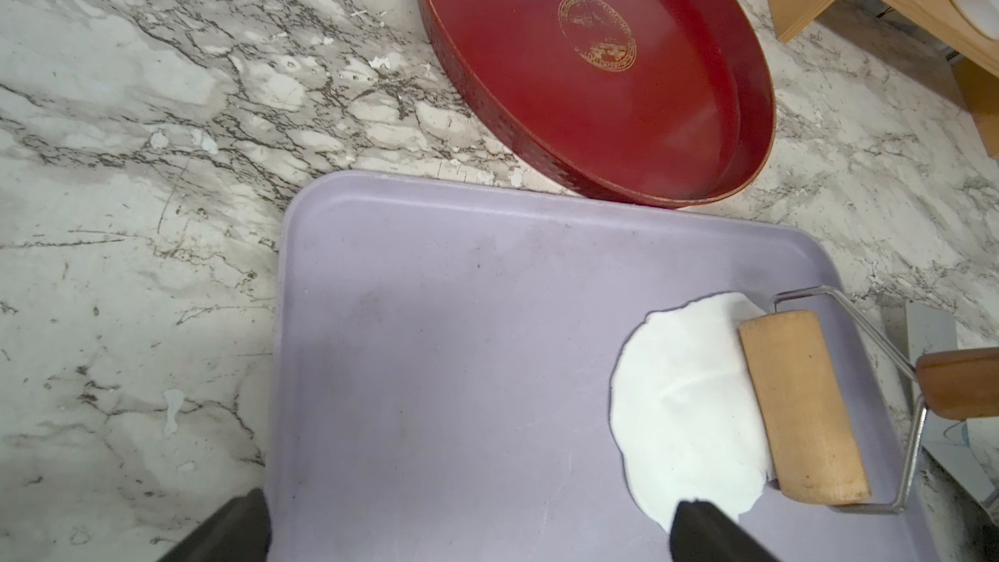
If someone said the camera shows the wooden roller at x=813, y=445 on the gripper's right, would you disagree or agree? Format: JSON
Answer: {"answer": "agree"}
On which side of the wooden roller at x=813, y=445, left or right as the camera sees it, should a brace go so it doesn't tip when the gripper pulls it sideways? Format: JSON
Answer: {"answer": "left"}
